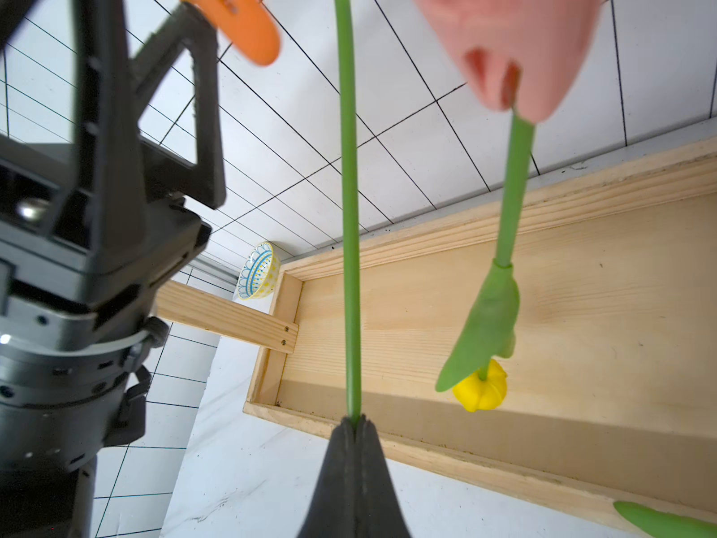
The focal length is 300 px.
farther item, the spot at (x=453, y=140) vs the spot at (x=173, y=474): The spot at (x=173, y=474)
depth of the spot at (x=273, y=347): 48.8 cm
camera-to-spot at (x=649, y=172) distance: 23.2 cm
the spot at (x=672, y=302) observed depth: 23.0 cm
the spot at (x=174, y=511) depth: 58.9 cm
